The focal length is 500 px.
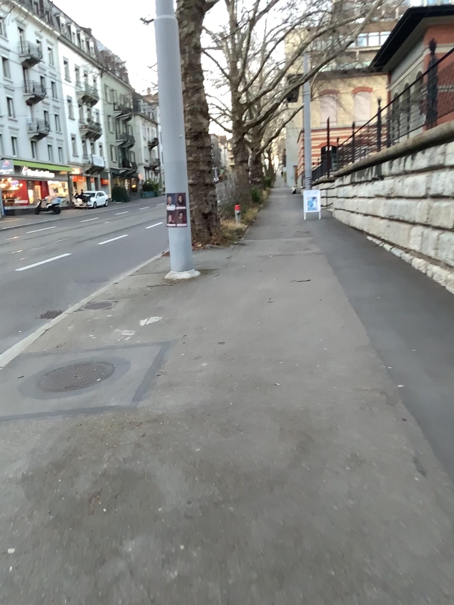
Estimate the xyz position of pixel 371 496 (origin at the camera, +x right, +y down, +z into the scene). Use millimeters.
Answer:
(721, 996, 2484)

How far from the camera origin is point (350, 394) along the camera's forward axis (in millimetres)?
3668

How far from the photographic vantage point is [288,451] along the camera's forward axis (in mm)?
2967

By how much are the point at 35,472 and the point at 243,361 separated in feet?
6.68

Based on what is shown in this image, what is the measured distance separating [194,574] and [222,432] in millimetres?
1229

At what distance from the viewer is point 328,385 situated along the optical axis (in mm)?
3865

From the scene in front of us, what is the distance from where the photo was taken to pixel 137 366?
459 cm

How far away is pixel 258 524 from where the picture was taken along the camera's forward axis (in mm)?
2340

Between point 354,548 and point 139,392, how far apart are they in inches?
89.9

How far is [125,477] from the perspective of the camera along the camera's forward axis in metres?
2.85

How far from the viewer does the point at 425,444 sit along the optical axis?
115 inches

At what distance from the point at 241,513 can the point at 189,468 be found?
1.76 ft

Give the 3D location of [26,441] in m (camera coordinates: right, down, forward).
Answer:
(-1.36, 0.99, 3.40)

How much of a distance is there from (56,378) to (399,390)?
2.93 m

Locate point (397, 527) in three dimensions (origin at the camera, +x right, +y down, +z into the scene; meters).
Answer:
(0.77, 1.04, 2.26)

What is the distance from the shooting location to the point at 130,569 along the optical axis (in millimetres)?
2137

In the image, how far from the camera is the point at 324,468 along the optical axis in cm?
276
